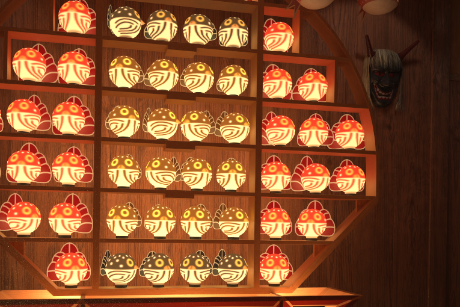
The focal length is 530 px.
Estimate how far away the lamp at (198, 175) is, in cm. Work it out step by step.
Edge pixels: (197, 158), (197, 190)
Real span: about 14.6 cm
Span in pixels = 190 - 158 = 32 px
Distance = focal length * real span / span in pixels = 530 * 14.6 / 32 = 241.8 cm
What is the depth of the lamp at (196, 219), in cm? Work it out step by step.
Edge pixels: (184, 231), (208, 210)
Real span: about 14.5 cm
Span in pixels = sqrt((208 - 184)^2 + (231 - 210)^2) = 32 px
Distance = focal length * real span / span in pixels = 530 * 14.5 / 32 = 240.2 cm
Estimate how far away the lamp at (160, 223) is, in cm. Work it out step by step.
Edge pixels: (170, 209), (149, 231)
Real span: about 14.0 cm
Span in pixels = sqrt((170 - 149)^2 + (231 - 209)^2) = 30 px
Distance = focal length * real span / span in pixels = 530 * 14.0 / 30 = 247.3 cm
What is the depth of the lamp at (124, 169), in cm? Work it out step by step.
Edge pixels: (113, 158), (134, 182)
Real span: about 14.2 cm
Span in pixels = sqrt((134 - 113)^2 + (182 - 158)^2) = 32 px
Distance = focal length * real span / span in pixels = 530 * 14.2 / 32 = 235.2 cm
